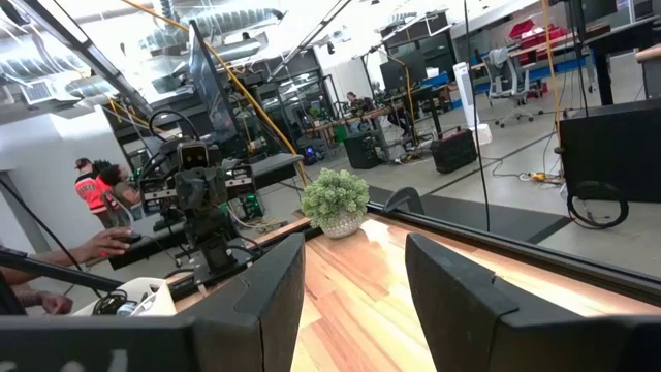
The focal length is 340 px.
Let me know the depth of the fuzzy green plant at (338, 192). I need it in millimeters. Roughly 665 mm from the viewpoint.
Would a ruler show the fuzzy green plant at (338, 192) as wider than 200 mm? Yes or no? No
